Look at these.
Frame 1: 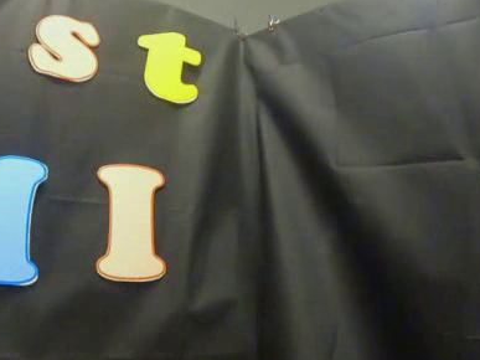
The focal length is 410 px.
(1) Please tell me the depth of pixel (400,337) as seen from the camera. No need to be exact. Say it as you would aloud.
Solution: seven hundred thirty-six millimetres
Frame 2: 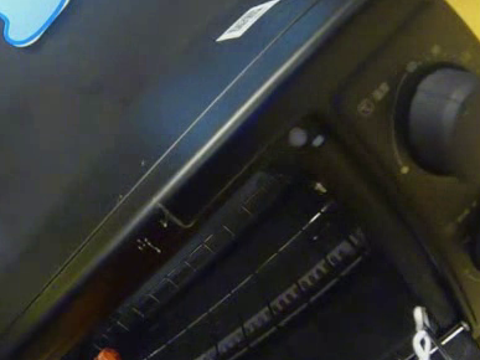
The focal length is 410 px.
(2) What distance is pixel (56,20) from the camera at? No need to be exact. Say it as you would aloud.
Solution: four hundred three millimetres
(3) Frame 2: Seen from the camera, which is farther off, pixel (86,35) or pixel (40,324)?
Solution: pixel (86,35)
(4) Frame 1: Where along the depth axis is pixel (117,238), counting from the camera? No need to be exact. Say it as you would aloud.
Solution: seven hundred eighty-eight millimetres
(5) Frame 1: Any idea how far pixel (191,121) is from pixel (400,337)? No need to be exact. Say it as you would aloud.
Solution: seven hundred sixty-eight millimetres
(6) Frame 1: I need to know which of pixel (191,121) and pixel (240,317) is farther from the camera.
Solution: pixel (191,121)
